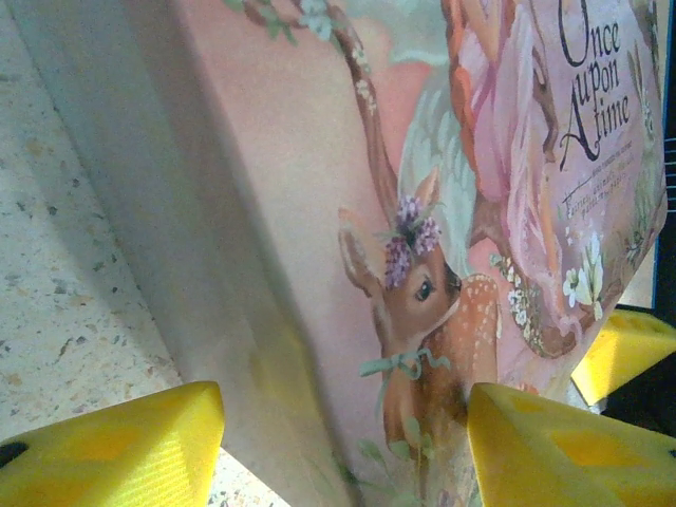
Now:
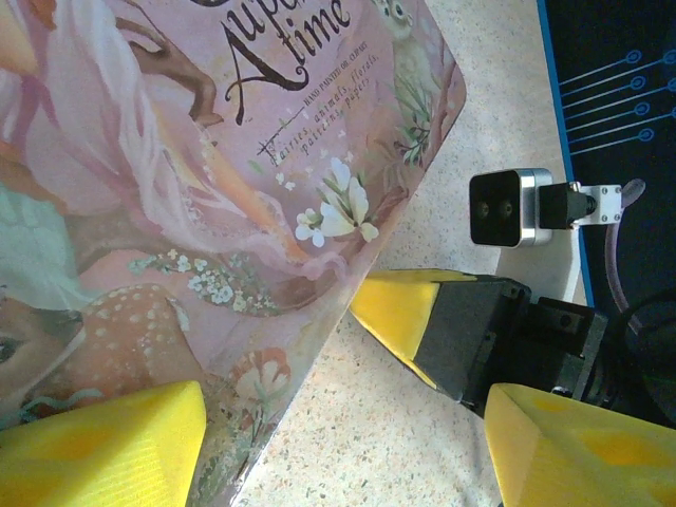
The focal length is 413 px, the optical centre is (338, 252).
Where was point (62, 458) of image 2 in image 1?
on the gripper
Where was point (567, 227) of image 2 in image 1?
out of view
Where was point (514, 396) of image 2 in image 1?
on the gripper
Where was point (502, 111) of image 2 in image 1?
hidden
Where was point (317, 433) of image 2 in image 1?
hidden
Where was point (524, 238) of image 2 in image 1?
out of view
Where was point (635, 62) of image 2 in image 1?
out of view
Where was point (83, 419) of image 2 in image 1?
on the gripper
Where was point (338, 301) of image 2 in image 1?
moved
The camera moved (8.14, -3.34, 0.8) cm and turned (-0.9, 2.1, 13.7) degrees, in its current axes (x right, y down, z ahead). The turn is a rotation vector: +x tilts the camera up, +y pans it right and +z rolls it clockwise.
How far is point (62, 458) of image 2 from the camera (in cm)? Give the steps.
In image 1: it moves with the camera, so can't triangulate
Estimated depth ≈ 6.1 cm
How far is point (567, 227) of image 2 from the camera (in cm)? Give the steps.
In image 1: out of view, so can't triangulate
Estimated depth ≈ 19.9 cm
